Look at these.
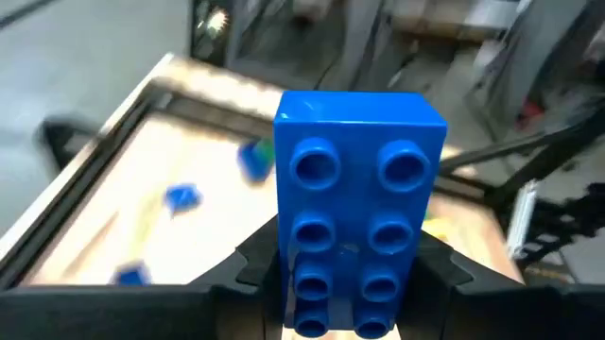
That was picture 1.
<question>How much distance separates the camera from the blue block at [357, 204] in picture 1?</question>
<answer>It's roughly 6.2 centimeters from the lens.</answer>
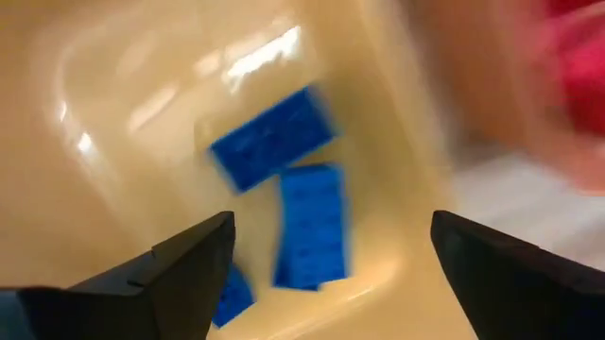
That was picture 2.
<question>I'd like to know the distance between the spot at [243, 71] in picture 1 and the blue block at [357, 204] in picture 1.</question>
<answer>They're about 200.9 centimeters apart.</answer>
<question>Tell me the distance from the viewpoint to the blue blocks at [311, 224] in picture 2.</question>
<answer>Somewhere near 16.3 centimeters.</answer>
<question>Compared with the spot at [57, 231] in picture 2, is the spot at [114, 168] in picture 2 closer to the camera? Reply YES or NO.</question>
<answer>NO</answer>
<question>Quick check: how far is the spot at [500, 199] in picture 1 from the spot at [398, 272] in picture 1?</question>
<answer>That's roughly 68.2 centimeters.</answer>
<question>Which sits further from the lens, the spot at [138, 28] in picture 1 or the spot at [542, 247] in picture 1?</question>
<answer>The spot at [138, 28] in picture 1 sits farther back.</answer>
